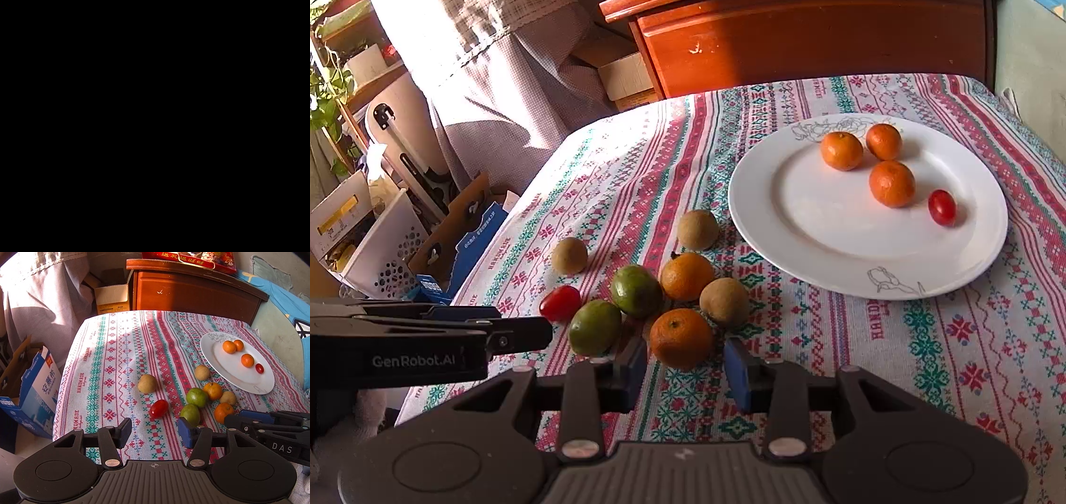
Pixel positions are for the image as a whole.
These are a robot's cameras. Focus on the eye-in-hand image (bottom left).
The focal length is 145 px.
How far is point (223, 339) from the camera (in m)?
0.337
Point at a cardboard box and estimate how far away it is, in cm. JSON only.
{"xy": [112, 298], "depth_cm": 44.7}
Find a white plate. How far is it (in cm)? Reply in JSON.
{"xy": [232, 376], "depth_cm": 25.7}
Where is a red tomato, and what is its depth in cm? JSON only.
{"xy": [158, 408], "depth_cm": 19.0}
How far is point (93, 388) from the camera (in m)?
0.213
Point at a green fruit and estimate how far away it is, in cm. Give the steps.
Pixel: (191, 414)
Edge pixels: (182, 407), (200, 420)
Apparent size = sqrt((200 - 182)^2 + (420 - 407)^2) = 22 px
Real size: about 3.0 cm
Depth = focal length * real size / apparent size = 145 * 3.0 / 22 = 19.8 cm
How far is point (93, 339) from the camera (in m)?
0.291
